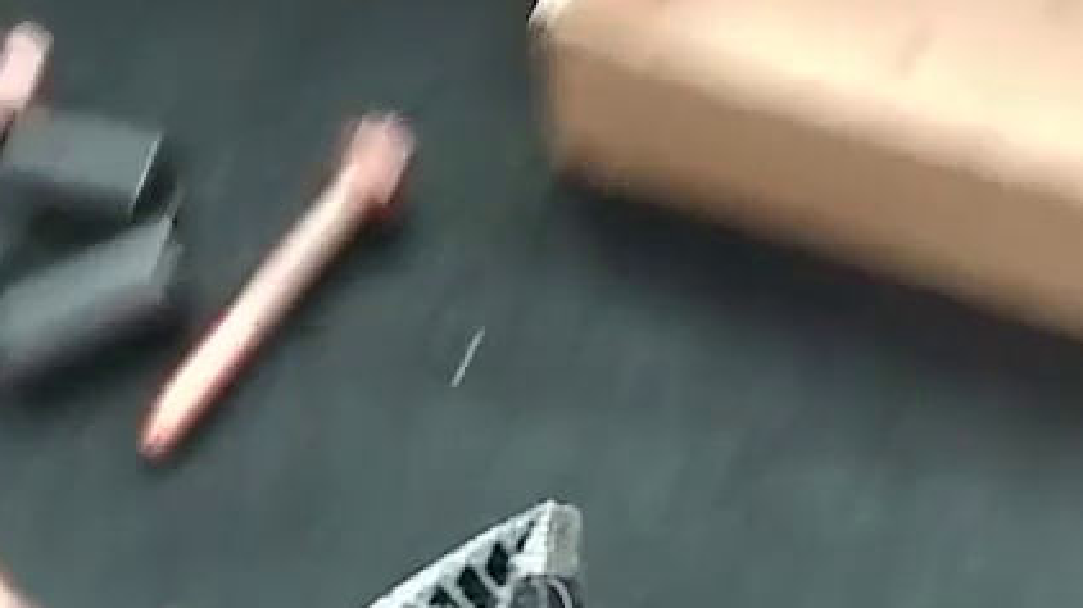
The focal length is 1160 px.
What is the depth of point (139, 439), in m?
0.246
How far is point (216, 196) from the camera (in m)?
0.286
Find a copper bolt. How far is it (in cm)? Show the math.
Position in the image: (368, 173)
Edge pixels: (157, 458), (404, 123)
Apparent size = √((404 − 157)² + (458 − 123)²) = 416 px
True size ≈ 9.4 cm
Depth = focal length × true size ÷ apparent size = 1160 × 9.4 ÷ 416 = 26.2 cm
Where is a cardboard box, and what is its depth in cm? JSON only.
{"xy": [997, 26], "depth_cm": 30.3}
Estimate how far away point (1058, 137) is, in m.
0.280
